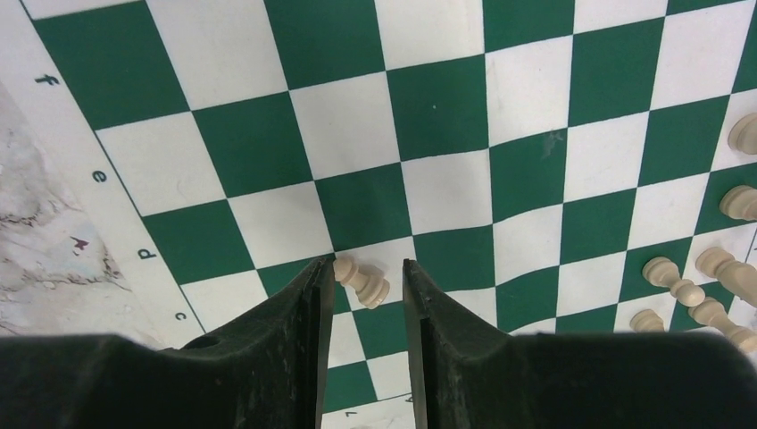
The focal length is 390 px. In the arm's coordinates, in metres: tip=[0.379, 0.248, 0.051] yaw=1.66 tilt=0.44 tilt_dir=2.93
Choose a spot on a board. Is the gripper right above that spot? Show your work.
Board: at (485, 138)
Spot straight below the gripper: (360, 230)
Offset right in the picture ≈ 0.053 m
Offset up in the picture ≈ 0.041 m
Picture right, in the arm's axes = (cos(yaw), sin(yaw)) = (cos(1.66), sin(1.66)) = (-0.089, 0.996)
Picture up, in the arm's axes = (-sin(yaw), cos(yaw)) = (-0.996, -0.089)
Move = offset right * picture right + offset up * picture up = 0.053 * (-0.089, 0.996) + 0.041 * (-0.996, -0.089) = (-0.046, 0.049) m
Goal = tip + move = (0.379, 0.248) + (-0.046, 0.049) = (0.333, 0.297) m
Distance to move = sqrt((-0.046)^2 + 0.049^2) = 0.067 m
Lined up (within 0.02 m)? 0.067 >= 0.02, so no
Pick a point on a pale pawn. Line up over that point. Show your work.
Pale pawn: at (719, 265)
Spot straight below the gripper: (360, 230)
Offset right in the picture ≈ 0.188 m
Offset up in the picture ≈ -0.032 m
Picture right, in the arm's axes = (cos(yaw), sin(yaw)) = (cos(1.66), sin(1.66)) = (-0.089, 0.996)
Picture up, in the arm's axes = (-sin(yaw), cos(yaw)) = (-0.996, -0.089)
Move = offset right * picture right + offset up * picture up = 0.188 * (-0.089, 0.996) + (-0.032) * (-0.996, -0.089) = (0.015, 0.190) m
Goal = tip + move = (0.379, 0.248) + (0.015, 0.190) = (0.394, 0.438) m
Distance to move = sqrt(0.015^2 + 0.190^2) = 0.191 m
Lined up before the move (within 0.02 m)? 0.191 >= 0.02, so no
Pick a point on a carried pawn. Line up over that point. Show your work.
Carried pawn: at (661, 273)
Spot straight below the gripper: (360, 230)
Offset right in the picture ≈ 0.156 m
Offset up in the picture ≈ -0.034 m
Picture right, in the arm's axes = (cos(yaw), sin(yaw)) = (cos(1.66), sin(1.66)) = (-0.089, 0.996)
Picture up, in the arm's axes = (-sin(yaw), cos(yaw)) = (-0.996, -0.089)
Move = offset right * picture right + offset up * picture up = 0.156 * (-0.089, 0.996) + (-0.034) * (-0.996, -0.089) = (0.020, 0.158) m
Goal = tip + move = (0.379, 0.248) + (0.020, 0.158) = (0.399, 0.406) m
Distance to move = sqrt(0.020^2 + 0.158^2) = 0.159 m
Lined up before the move (within 0.02 m)? 0.159 >= 0.02, so no
